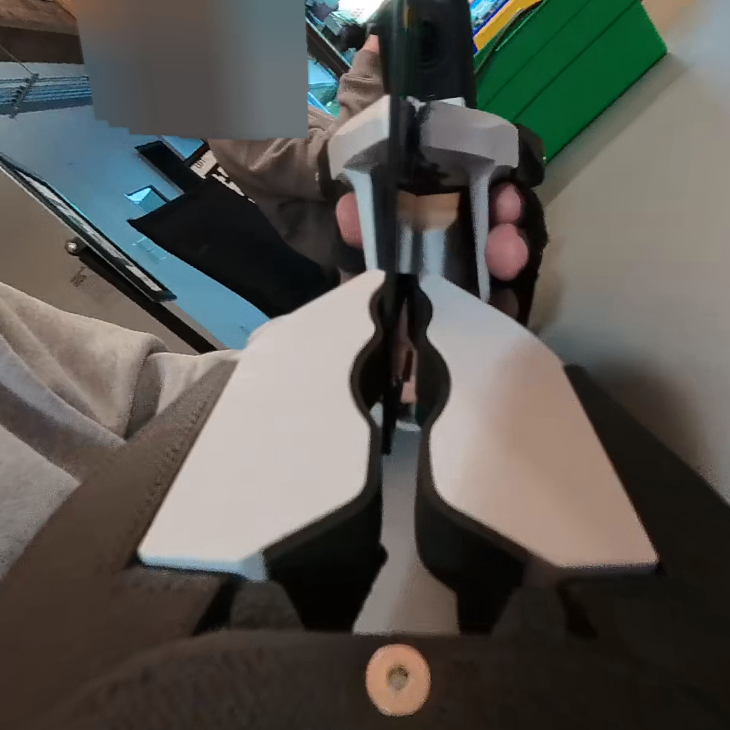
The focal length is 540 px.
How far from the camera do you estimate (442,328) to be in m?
0.105

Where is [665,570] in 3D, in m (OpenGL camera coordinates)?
(0.036, -0.024, -0.066)

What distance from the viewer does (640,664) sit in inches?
2.27

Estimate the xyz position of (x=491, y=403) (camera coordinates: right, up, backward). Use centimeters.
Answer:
(2.1, -0.5, -8.8)

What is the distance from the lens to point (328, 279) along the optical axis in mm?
1229

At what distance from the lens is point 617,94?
1.385ft

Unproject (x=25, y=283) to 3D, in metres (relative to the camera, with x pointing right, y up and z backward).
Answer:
(-2.532, 0.668, -4.218)

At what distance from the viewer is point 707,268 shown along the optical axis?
20.7 centimetres

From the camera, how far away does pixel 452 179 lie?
186 millimetres

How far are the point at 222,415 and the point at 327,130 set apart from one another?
118.6 cm

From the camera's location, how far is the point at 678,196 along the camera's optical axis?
0.256 m

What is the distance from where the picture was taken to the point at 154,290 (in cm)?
87.4

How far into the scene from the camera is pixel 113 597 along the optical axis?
0.066 metres
